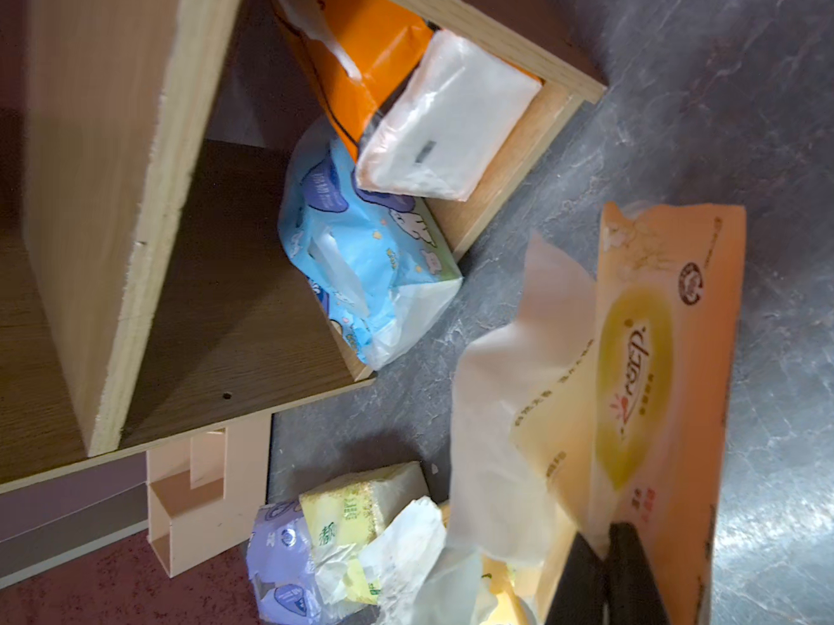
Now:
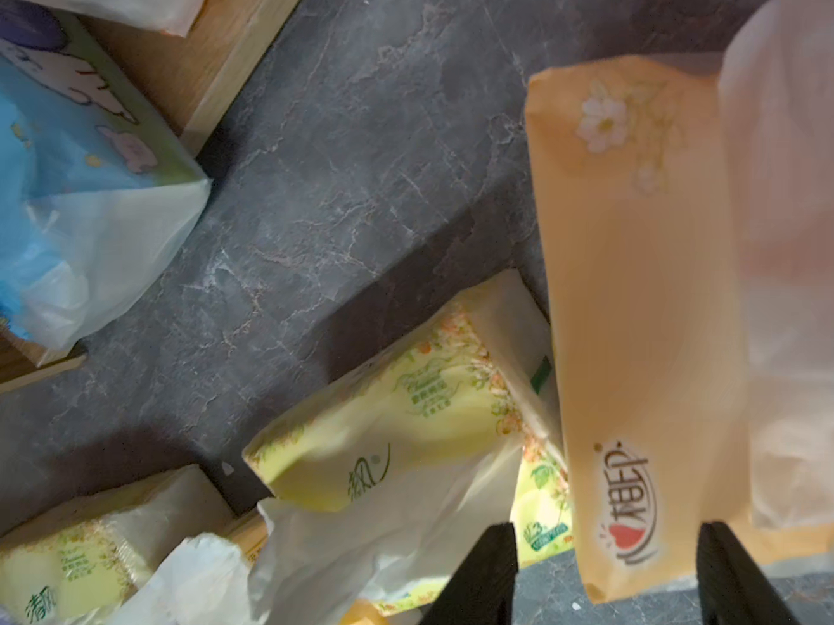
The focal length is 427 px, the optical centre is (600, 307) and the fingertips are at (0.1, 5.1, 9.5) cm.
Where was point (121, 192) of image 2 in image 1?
[424, 284]
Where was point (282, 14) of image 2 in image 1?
[514, 187]
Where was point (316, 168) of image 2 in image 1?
[518, 271]
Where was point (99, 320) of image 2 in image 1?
[395, 355]
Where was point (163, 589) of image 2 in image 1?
[391, 538]
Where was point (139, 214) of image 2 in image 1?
[429, 296]
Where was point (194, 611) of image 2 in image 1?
[405, 558]
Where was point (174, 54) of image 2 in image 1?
[458, 209]
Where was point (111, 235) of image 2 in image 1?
[415, 307]
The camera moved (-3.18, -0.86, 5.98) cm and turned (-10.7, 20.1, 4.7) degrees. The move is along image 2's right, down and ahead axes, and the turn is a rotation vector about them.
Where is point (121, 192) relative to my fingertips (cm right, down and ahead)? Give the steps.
In image 1: (424, 284)
Lens distortion: small
Without the rotation = (424, 284) rotated by (10.7, -20.1, -4.7) degrees = (193, 211)
Shift in x = 193 - 121 = 72 px
Pixels from centre = 193 - 600 = -407 px
Depth = (focal length · move right - pixels from centre · move ahead) / shift = (427 · (-3.18) - (-407) · 5.98) / 72 = (-1357.86 - (-2433.86)) / 72 = 1076 / 72 = 14.9 cm
Right of the camera ≈ -16.8 cm
Down from the camera ≈ -3.7 cm
Offset = (right, down, depth) - fingertips = (-16.8, -3.7, 14.9) - (0.1, 5.1, 9.5) = (-16.9, -8.8, 5.4) cm
Would the fingertips close on that exact spot? no
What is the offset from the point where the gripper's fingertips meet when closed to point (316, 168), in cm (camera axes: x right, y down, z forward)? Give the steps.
In image 1: (518, 271)
Lens distortion: small, but non-square pixels can throw off triangulation
Depth ≈ 18.3 cm
Right of the camera ≈ -12.2 cm
Down from the camera ≈ -5.6 cm
Offset = (right, down, depth) - fingertips = (-12.2, -5.6, 18.3) - (0.1, 5.1, 9.5) = (-12.3, -10.7, 8.8) cm
Would the fingertips close on that exact spot? no
